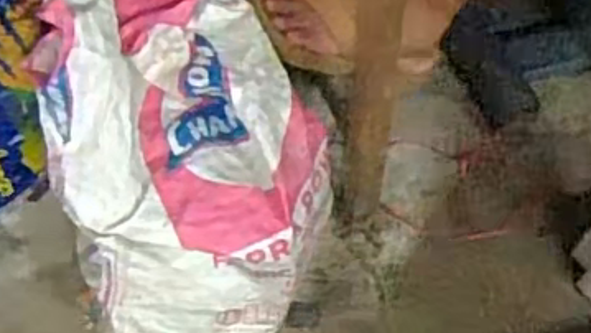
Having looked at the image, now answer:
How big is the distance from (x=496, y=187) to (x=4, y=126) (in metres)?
0.623

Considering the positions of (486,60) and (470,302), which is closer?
(470,302)

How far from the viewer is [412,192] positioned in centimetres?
126.8

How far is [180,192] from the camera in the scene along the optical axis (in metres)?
0.998

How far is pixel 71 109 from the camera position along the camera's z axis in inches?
37.54

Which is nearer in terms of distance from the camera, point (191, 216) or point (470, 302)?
point (191, 216)

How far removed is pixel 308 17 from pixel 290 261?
0.295 m

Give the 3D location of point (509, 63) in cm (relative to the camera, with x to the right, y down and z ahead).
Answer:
(29.7, -14.3, 134.8)

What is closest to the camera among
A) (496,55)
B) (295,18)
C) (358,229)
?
(295,18)

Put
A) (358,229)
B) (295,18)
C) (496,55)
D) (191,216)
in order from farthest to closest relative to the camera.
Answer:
(496,55) > (358,229) > (295,18) > (191,216)

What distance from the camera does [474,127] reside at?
133.7cm

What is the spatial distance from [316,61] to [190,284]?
305mm

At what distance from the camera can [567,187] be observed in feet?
4.053

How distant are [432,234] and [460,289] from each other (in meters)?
0.078

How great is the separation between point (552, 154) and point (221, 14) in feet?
1.732

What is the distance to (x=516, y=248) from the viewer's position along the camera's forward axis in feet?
3.932

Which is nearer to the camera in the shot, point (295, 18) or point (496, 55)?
point (295, 18)

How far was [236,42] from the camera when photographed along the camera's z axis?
105.6 cm

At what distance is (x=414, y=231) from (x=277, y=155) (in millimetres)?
297

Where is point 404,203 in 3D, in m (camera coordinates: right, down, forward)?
(0.142, 0.049, 1.257)

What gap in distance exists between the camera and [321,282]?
118.7 centimetres

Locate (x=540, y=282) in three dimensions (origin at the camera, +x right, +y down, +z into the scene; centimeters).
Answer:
(29.8, 14.2, 117.6)

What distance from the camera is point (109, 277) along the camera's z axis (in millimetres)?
1077
